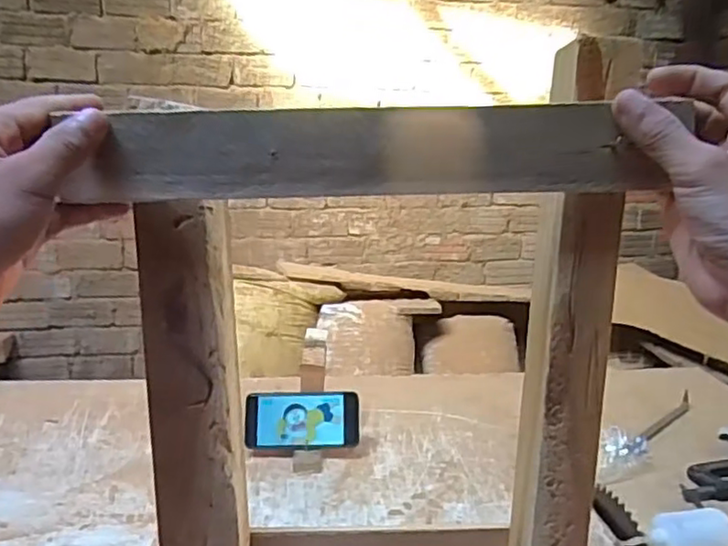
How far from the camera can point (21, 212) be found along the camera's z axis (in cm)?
25.6

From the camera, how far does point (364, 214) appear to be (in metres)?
2.077

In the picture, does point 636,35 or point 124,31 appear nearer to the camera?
point 124,31

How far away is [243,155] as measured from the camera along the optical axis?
0.308 m

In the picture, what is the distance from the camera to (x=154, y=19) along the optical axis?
73.10 inches

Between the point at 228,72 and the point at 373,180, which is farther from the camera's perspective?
the point at 228,72

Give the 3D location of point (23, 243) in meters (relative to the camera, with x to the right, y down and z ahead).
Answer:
(-0.137, -0.012, 0.260)

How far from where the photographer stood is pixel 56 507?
77.7cm

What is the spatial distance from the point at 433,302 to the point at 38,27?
1368 mm

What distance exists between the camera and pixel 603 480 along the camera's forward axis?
2.945 ft

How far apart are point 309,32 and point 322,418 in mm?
1418

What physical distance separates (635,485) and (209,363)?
753 millimetres

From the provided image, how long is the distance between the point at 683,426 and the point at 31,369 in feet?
5.629

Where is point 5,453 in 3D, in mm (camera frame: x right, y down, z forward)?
(-492, 249, 889)

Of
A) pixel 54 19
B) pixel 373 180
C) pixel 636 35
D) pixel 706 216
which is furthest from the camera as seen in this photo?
pixel 636 35

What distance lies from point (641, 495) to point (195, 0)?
172.1 cm

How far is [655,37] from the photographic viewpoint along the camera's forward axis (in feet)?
7.512

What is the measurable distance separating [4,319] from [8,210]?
179.6 cm

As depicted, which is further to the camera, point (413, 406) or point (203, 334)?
point (413, 406)

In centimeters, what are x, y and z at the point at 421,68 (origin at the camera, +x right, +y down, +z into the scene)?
(18.2, -64.6, 204.2)

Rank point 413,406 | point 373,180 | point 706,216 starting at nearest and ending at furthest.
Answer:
1. point 706,216
2. point 373,180
3. point 413,406

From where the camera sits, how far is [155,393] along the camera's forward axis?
33.4 cm

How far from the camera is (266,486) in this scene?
0.849m
